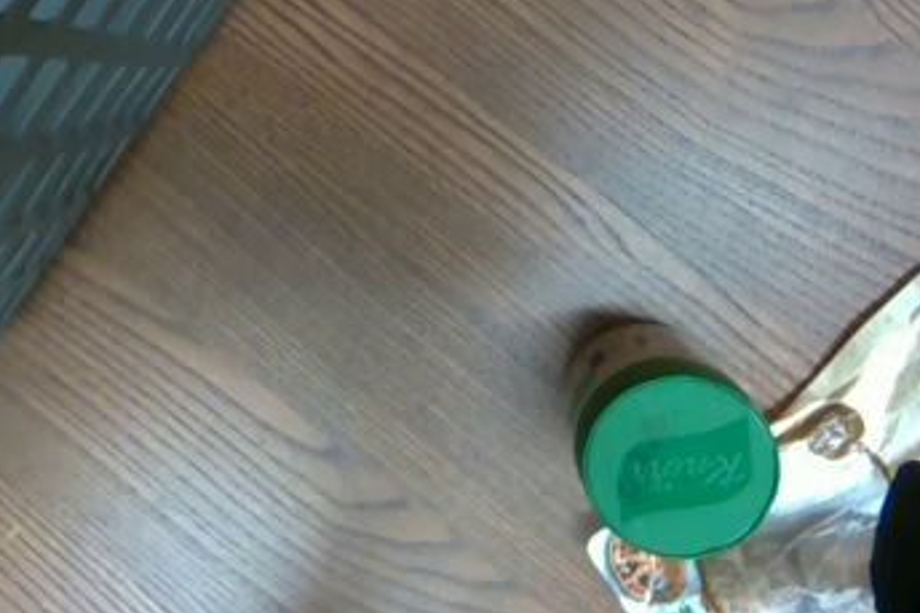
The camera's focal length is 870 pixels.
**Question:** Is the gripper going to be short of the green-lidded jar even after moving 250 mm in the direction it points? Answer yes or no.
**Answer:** No.

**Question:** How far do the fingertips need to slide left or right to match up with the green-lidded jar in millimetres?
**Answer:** Best guess: 107 mm to the right.

